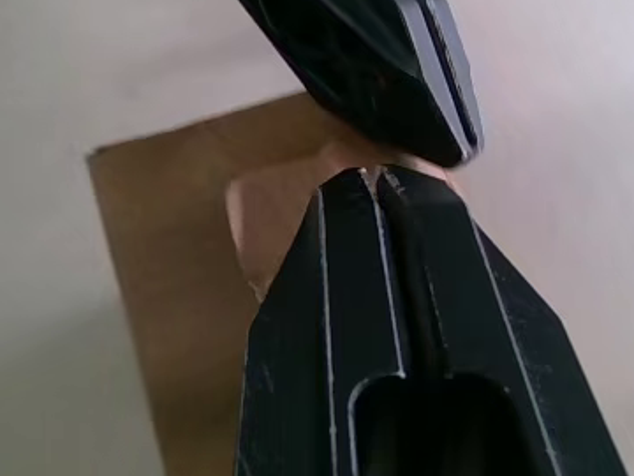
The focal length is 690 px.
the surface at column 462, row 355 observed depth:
64 millimeters.
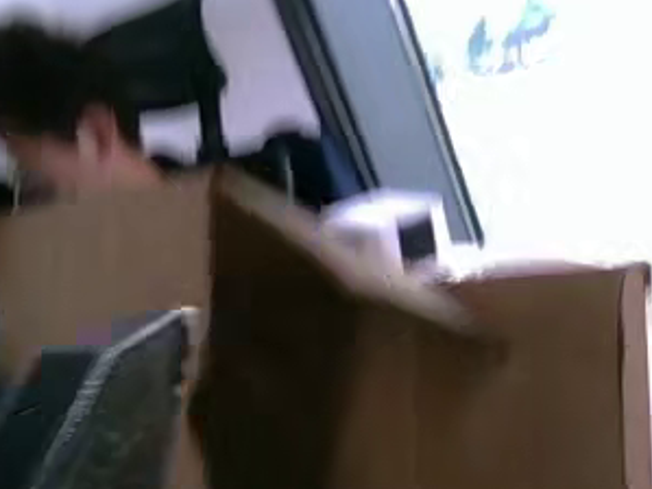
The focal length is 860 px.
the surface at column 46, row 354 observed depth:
84 millimeters.
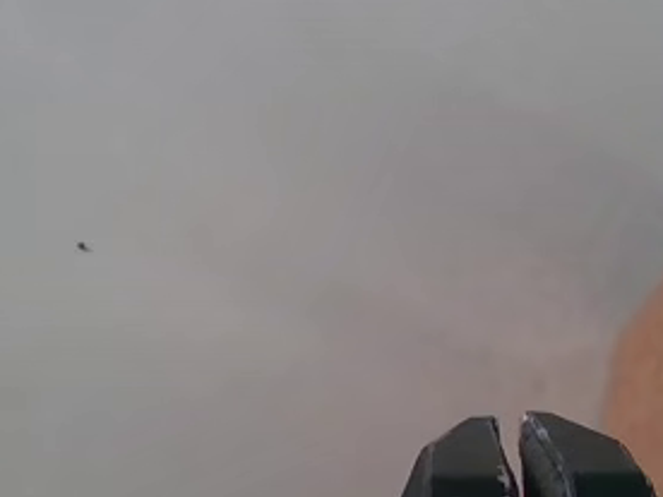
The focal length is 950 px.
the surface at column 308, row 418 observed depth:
128 millimeters.
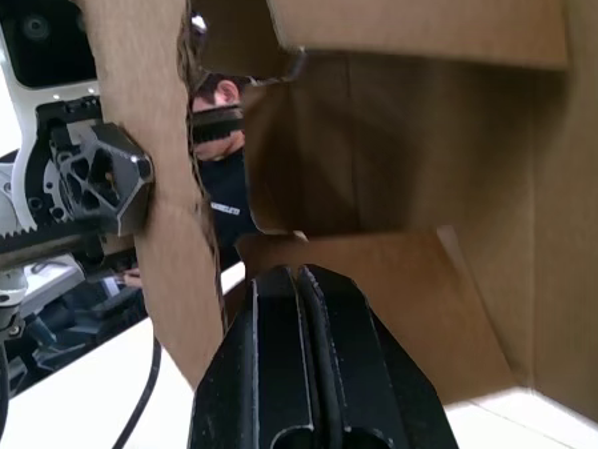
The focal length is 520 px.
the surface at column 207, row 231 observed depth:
90 millimeters.
